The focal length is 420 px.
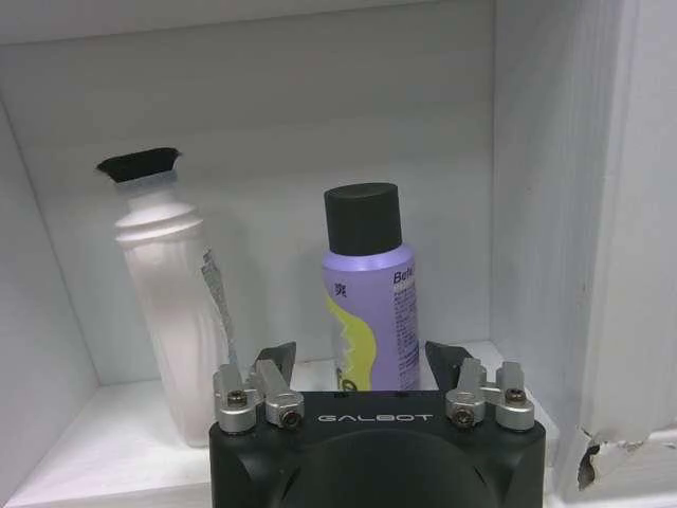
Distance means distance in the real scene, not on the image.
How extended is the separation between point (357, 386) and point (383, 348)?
24 mm

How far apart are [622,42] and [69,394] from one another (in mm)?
308

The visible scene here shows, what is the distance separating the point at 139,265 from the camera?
179 mm

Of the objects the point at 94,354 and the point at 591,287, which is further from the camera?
the point at 94,354

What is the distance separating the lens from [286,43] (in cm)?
21.5

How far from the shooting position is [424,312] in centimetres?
27.1

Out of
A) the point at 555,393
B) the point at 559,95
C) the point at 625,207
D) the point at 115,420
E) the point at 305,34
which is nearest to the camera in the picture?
the point at 625,207

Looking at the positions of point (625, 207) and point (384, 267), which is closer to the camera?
point (625, 207)

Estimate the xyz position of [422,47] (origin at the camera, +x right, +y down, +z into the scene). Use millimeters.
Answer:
(44, -113, 220)

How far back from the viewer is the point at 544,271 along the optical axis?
0.190 m

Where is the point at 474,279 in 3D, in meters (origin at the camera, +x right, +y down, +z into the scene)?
(0.086, 0.013, 0.265)

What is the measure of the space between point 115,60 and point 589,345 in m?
0.257

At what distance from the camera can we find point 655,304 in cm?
14.9

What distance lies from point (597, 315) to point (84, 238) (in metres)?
0.264

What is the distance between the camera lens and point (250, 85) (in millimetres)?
221

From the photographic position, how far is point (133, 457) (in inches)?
8.37

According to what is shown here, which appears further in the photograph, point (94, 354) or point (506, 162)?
point (94, 354)

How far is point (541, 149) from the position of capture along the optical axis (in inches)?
7.16

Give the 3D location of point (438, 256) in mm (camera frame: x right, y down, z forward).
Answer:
(62, -2, 259)

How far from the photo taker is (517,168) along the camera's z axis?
209mm

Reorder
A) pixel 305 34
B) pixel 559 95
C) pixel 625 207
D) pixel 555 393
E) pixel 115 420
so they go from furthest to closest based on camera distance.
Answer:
pixel 115 420 > pixel 305 34 > pixel 555 393 > pixel 559 95 > pixel 625 207

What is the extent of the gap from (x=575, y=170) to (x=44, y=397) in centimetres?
28.0

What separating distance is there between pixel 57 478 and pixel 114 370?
7.7cm
